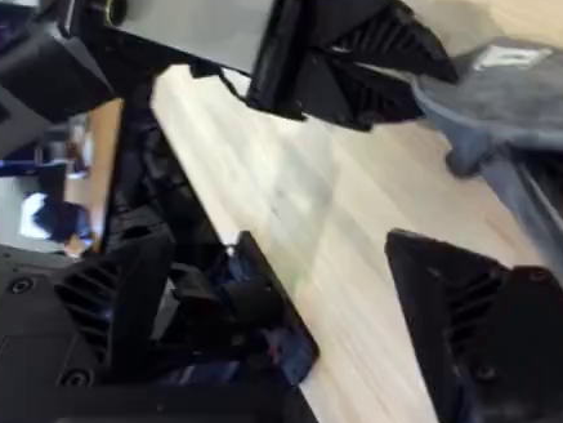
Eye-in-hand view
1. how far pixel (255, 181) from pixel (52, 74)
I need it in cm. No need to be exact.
32
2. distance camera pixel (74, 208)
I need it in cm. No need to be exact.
203
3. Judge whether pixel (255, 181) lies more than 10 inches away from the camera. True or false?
true
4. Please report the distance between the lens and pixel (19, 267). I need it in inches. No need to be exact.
15
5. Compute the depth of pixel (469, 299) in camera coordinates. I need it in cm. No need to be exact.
13
